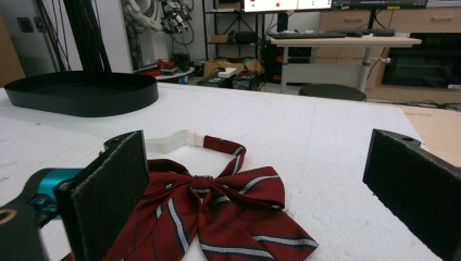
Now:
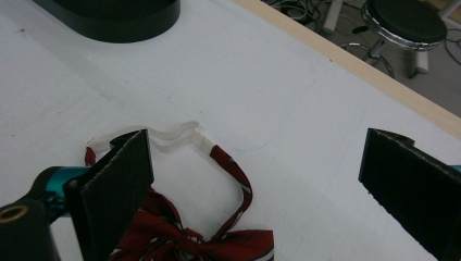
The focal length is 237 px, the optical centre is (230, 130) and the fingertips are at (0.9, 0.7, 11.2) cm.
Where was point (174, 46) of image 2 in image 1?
[158, 109]
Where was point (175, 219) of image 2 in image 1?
[184, 171]
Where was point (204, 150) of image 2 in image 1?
[198, 143]
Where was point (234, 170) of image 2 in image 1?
[227, 144]
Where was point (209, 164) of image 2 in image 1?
[205, 152]
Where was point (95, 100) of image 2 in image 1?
[101, 141]
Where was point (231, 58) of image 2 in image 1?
[203, 106]
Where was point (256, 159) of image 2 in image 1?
[242, 141]
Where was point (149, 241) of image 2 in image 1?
[165, 187]
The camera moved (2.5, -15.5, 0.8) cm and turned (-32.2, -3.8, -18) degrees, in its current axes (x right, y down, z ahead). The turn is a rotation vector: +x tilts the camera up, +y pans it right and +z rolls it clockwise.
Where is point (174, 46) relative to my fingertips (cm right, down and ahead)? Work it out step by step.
Same point in image 1: (158, 109)
Lens distortion: small
With the camera's turn undone = (158, 109) rotated by (32.2, 3.8, 18) degrees = (195, -73)
Shift in y = -73 - 46 = -119 px
Pixels from centre = -73 - 130 = -203 px
Depth = (focal length · move down - pixels from centre · move ahead) / shift = (237 · (-15.5) - (-203) · 0.8) / (-119) = (-3673.5 - (-162.4)) / (-119) = -3511.1 / (-119) = 29.5 cm
Right of the camera = (x - centre x) · depth / focal length = (174 - 230) · 29.5 / 237 = -7.0 cm
Down from the camera = (y - centre y) · depth / focal length = (46 - 130) · 29.5 / 237 = -10.5 cm
Offset = (right, down, depth) - fingertips = (-7.0, -10.5, 29.5) - (0.9, 0.7, 11.2) = (-7.9, -11.2, 18.3) cm
Between the fingers? no
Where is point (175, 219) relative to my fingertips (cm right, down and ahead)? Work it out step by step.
Same point in image 1: (184, 171)
Lens distortion: small
With the camera's turn undone = (184, 171) rotated by (32.2, 3.8, 18) degrees = (208, 19)
Shift in y = 19 - 219 = -200 px
Pixels from centre = 19 - 130 = -111 px
Depth = (focal length · move down - pixels from centre · move ahead) / shift = (237 · (-15.5) - (-111) · 0.8) / (-200) = (-3673.5 - (-88.8)) / (-200) = -3584.7 / (-200) = 17.9 cm
Right of the camera = (x - centre x) · depth / focal length = (175 - 230) · 17.9 / 237 = -4.2 cm
Down from the camera = (y - centre y) · depth / focal length = (219 - 130) · 17.9 / 237 = 6.7 cm
Offset = (right, down, depth) - fingertips = (-4.2, 6.7, 17.9) - (0.9, 0.7, 11.2) = (-5.1, 6.0, 6.7) cm
Between the fingers? no
